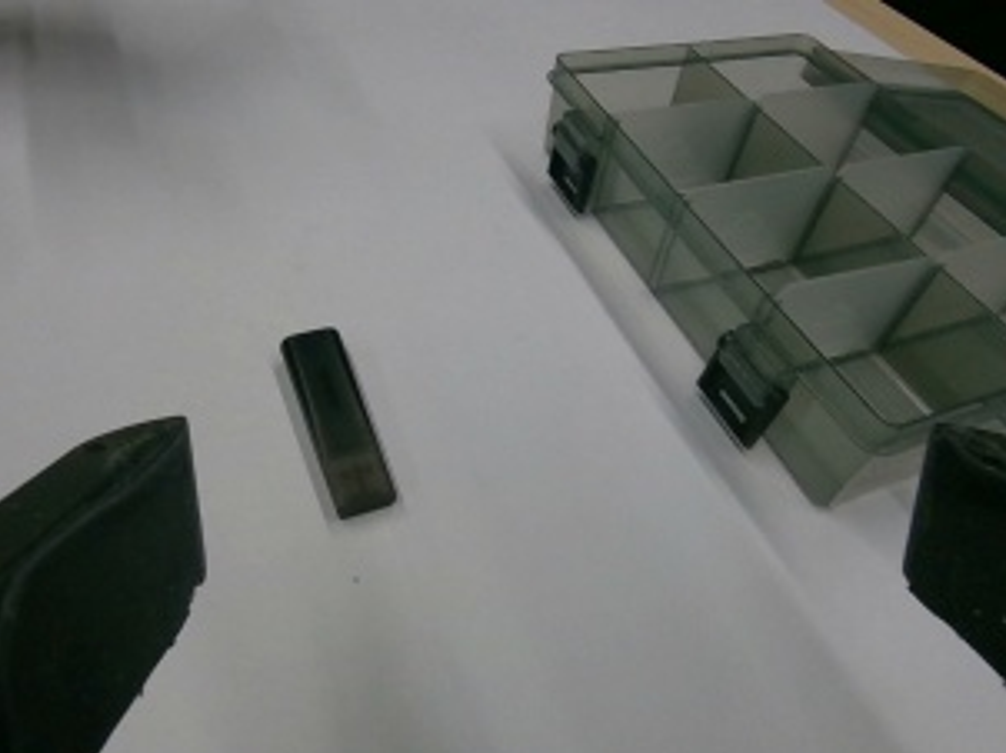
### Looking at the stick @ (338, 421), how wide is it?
0.6 inches

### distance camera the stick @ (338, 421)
7.9 inches

